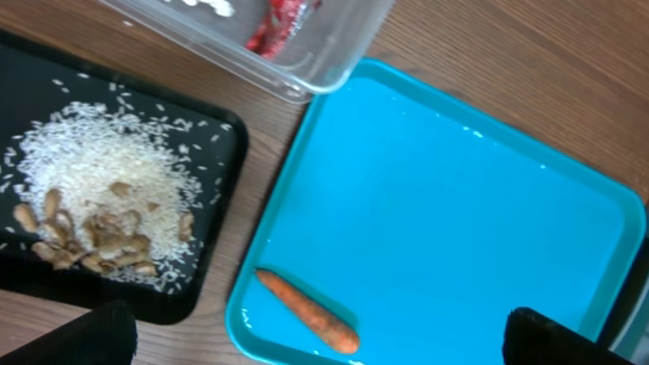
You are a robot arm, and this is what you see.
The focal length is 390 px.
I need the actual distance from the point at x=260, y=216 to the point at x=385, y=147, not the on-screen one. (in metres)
~0.138 m.
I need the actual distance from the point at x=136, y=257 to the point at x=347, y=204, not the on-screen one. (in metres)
~0.198 m.
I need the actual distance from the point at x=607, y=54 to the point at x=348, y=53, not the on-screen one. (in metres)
~0.335 m.
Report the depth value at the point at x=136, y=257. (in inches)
~13.3 in.
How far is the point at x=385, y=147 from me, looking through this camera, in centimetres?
~38.0 cm.
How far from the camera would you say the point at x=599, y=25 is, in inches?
~16.4 in.
